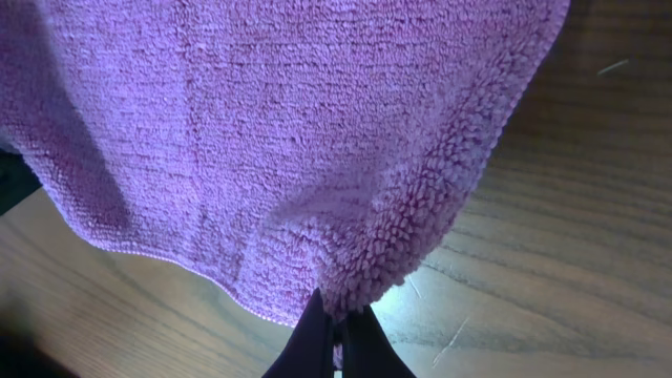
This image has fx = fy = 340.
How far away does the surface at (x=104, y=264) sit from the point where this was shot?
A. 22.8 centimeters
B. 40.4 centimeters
A. 22.8 centimeters

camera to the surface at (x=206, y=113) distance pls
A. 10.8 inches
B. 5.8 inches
B. 5.8 inches

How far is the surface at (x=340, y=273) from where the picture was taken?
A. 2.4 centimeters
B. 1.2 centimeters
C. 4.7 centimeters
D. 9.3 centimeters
D. 9.3 centimeters

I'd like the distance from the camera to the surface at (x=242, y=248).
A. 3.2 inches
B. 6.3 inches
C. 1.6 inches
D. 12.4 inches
B. 6.3 inches

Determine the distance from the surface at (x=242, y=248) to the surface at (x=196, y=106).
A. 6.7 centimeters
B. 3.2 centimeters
A. 6.7 centimeters

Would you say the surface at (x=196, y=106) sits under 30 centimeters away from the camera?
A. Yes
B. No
A. Yes

